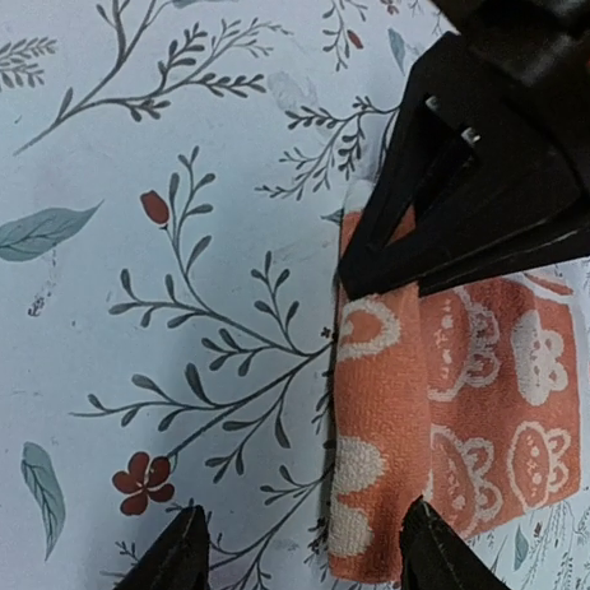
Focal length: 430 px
In which direction, left or right, would the towel near (464, 382) need to slide to be horizontally centred in this wrist-camera image?

left

Quick one: is the gripper right or left of the floral cloth near (124, 172) in the frame?

right

Would a robot that picked up the towel near (464, 382) and carried it to the floral cloth near (124, 172) need to move it farther from the camera or closer to the camera?

closer

On screen, must the towel near (464, 382) move down or up to reach the floral cloth near (124, 172)?

up

